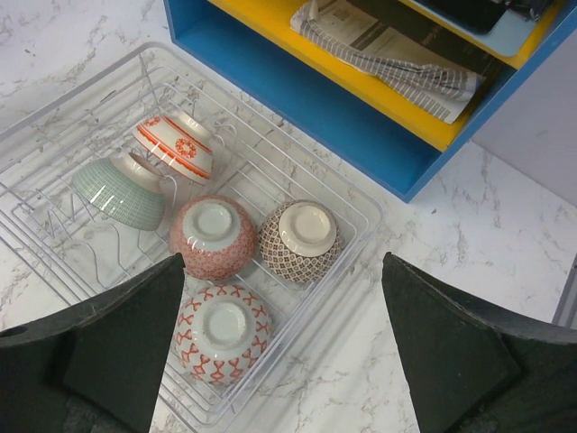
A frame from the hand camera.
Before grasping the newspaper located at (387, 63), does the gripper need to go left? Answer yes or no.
no
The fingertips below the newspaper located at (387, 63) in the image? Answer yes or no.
yes
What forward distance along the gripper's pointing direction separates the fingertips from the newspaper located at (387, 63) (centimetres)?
35 centimetres
